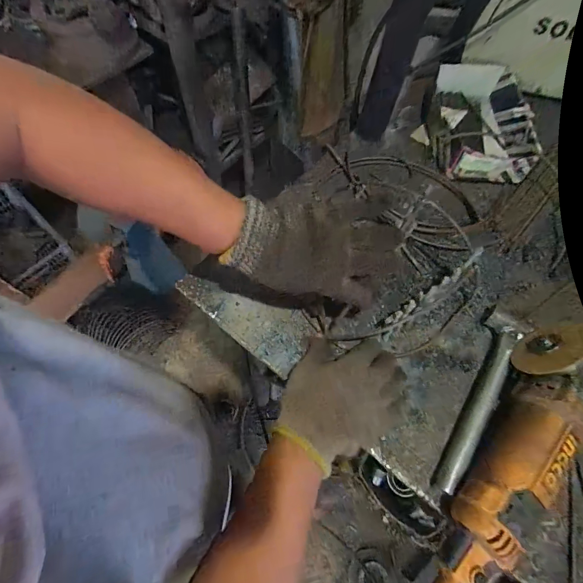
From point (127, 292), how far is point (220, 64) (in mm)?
888

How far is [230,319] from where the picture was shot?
446 millimetres

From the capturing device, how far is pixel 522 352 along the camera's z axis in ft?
1.34

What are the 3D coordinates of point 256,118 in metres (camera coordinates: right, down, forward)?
(-0.127, -0.633, 1.268)

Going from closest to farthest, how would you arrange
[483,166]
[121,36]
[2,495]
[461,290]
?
[2,495] < [461,290] < [483,166] < [121,36]

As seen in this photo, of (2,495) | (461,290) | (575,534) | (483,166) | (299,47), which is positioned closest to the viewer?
(2,495)

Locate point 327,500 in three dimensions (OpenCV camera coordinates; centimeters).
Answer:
(11.8, 68.9, 114.3)

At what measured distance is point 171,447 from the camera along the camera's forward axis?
280 mm

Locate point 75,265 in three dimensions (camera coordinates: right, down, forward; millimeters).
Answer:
(-789, -94, 1264)

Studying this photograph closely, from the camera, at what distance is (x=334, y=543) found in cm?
108.6

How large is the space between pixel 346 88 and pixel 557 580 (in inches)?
45.08

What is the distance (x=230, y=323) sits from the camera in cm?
44.4

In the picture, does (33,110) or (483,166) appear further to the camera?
(483,166)

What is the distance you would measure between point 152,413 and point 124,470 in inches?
1.75

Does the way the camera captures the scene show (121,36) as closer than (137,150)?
No

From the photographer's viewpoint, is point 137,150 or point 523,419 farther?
point 523,419

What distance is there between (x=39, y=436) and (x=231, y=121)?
126.7 cm

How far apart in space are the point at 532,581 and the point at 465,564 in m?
0.09

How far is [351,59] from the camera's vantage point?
3.184ft

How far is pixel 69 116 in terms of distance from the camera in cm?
26.2

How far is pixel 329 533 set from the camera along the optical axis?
1.10 m

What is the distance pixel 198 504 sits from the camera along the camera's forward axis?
0.28 m

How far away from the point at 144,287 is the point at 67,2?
0.87m
